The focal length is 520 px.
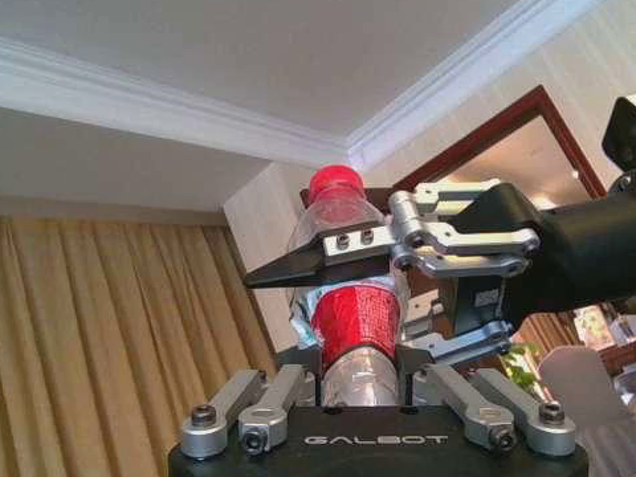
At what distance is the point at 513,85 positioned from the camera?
2.526 m

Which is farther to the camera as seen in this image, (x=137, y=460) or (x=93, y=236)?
(x=93, y=236)

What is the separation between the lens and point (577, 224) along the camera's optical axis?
0.215 metres

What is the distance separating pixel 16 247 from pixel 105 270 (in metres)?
0.402

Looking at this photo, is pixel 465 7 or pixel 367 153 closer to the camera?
pixel 465 7

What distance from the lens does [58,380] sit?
2168 mm

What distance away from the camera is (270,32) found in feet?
6.850

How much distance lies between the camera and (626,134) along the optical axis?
28.9cm

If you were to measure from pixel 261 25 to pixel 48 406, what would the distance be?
172.4 cm

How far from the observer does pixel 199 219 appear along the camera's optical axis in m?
3.092

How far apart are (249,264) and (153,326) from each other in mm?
567

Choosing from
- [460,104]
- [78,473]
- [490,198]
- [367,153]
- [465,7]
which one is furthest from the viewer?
[367,153]

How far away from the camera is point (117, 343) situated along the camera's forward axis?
7.939 feet

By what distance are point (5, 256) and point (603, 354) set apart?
8.882ft

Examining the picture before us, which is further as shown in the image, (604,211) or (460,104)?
(460,104)

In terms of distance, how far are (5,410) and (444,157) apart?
2285mm

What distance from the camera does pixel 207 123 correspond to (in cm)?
232.5

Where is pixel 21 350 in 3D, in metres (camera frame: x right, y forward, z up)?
(-1.195, 2.125, -0.453)

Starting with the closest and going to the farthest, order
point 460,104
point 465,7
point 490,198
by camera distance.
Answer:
point 490,198 < point 465,7 < point 460,104

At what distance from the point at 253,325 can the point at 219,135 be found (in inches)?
45.91

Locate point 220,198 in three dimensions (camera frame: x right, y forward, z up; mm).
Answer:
(-507, 2743, 211)

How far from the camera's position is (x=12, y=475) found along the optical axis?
1898 mm

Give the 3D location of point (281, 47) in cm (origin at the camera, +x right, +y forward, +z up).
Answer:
(-15.2, 219.5, 80.5)
